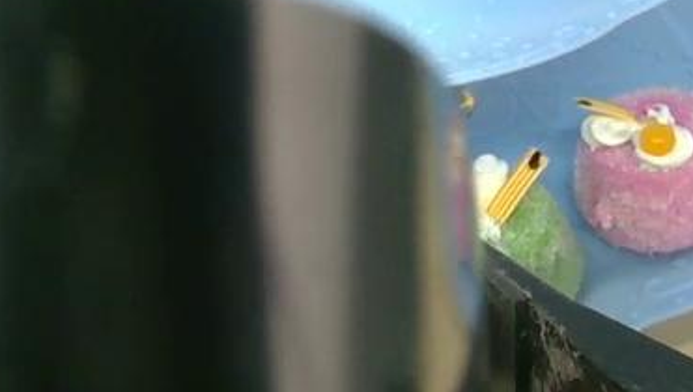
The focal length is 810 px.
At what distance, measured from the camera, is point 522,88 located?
0.33 meters

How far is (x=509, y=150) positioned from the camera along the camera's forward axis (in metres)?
0.32

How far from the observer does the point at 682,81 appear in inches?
12.44

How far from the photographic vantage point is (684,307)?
0.25 metres

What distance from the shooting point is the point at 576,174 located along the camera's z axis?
0.28m

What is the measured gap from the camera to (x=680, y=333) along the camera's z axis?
26.3 centimetres

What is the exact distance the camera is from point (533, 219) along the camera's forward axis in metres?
0.26

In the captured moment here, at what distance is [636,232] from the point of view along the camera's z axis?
26.6 centimetres

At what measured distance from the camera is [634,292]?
264 millimetres
